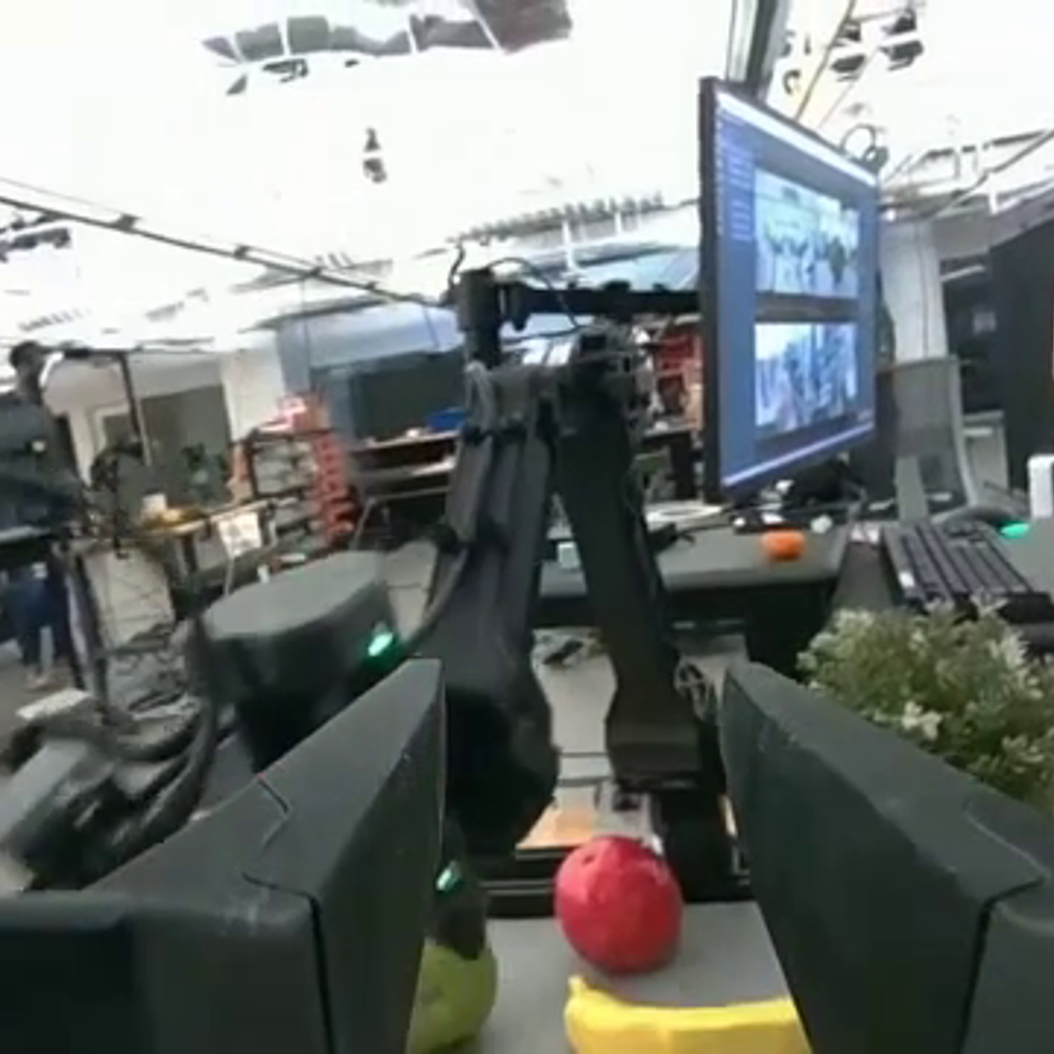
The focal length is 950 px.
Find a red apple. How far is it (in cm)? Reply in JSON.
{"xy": [619, 891], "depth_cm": 59.1}
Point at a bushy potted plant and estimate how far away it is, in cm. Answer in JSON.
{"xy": [938, 674], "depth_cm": 51.2}
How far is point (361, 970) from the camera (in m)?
0.07
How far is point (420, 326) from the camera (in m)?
5.47
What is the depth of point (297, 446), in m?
5.28
